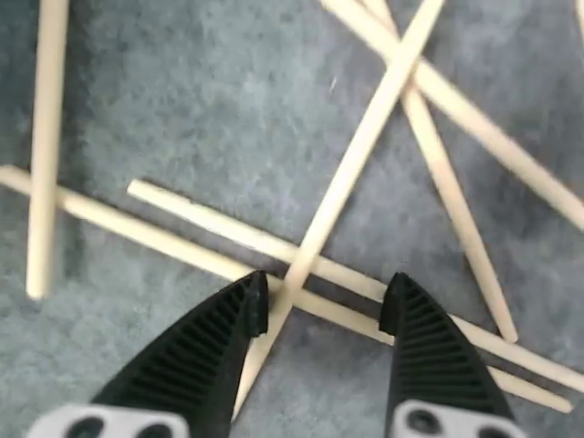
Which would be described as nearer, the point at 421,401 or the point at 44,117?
the point at 421,401

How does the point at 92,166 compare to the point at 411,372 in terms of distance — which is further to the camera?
the point at 92,166

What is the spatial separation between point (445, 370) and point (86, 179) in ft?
0.339

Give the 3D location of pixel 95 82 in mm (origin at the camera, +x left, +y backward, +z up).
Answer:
(54, -108, 36)

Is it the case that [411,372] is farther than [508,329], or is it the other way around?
[508,329]

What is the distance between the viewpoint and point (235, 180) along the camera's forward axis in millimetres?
116

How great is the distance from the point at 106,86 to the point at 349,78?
0.064 m

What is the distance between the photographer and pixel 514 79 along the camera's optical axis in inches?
4.41

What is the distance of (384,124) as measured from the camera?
0.370ft

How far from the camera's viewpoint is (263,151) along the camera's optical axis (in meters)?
0.114

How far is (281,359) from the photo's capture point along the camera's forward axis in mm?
132

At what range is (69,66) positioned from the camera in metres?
0.107

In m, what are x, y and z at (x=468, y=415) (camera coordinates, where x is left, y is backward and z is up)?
(-0.030, -0.073, -0.034)

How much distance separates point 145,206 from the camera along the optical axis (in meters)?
0.117

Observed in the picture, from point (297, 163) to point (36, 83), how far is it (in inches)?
2.80

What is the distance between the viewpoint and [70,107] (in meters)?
0.109

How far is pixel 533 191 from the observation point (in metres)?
0.120

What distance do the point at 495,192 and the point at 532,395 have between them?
0.072 metres

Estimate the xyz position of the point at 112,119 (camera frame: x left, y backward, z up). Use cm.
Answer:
(5.0, -11.1, 2.7)

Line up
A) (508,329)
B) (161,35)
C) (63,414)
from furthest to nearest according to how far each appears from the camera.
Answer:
(508,329) > (161,35) > (63,414)

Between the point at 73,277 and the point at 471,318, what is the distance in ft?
0.400

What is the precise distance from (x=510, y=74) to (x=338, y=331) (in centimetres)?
8.9

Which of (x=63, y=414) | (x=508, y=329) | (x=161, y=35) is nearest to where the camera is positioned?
(x=63, y=414)
